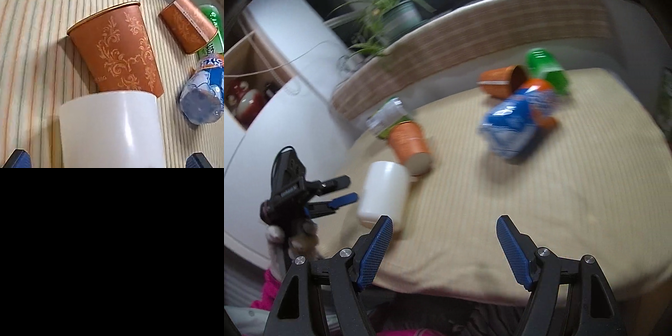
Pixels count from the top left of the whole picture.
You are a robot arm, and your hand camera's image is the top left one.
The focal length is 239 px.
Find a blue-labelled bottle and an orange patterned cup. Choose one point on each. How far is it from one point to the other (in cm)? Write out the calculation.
Blue-labelled bottle: at (207, 89), depth ≈ 28.7 cm
Orange patterned cup: at (121, 51), depth ≈ 18.9 cm
Difference across the image ≈ 12.2 cm
Depth difference = 28.7 - 18.9 = 9.8 cm
Distance = sqrt(difference across the image^2 + depth difference^2) = sqrt(12.2^2 + 9.8^2) = 15.6 cm
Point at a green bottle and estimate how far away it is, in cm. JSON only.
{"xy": [221, 43], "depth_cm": 40.3}
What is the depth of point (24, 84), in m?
0.180
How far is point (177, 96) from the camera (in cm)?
33.2
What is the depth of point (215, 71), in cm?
32.2
